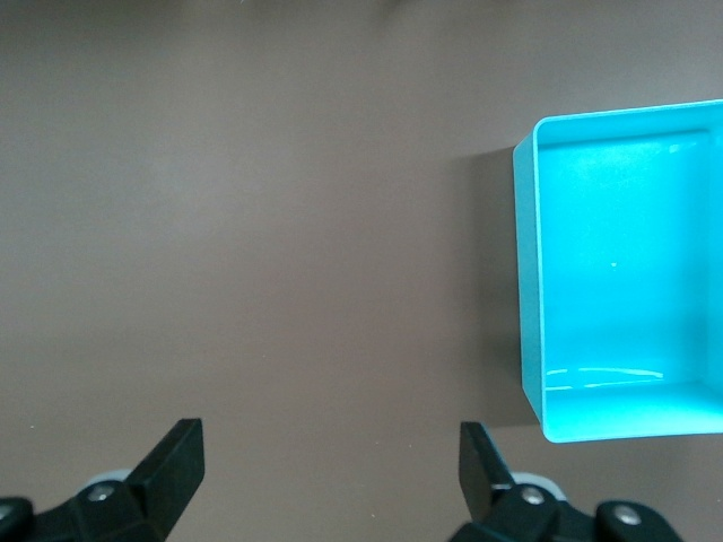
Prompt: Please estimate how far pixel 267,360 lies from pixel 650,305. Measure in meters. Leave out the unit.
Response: 0.468

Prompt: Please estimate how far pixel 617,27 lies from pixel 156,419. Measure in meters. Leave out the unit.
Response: 0.726

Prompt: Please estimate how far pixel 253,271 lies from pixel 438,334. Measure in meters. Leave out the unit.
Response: 0.239

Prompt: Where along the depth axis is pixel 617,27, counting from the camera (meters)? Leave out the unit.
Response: 0.477

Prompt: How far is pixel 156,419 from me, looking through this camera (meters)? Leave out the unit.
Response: 0.569

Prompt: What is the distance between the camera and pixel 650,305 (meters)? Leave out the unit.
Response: 0.514

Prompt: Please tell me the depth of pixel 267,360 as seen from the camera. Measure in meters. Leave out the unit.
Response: 0.550

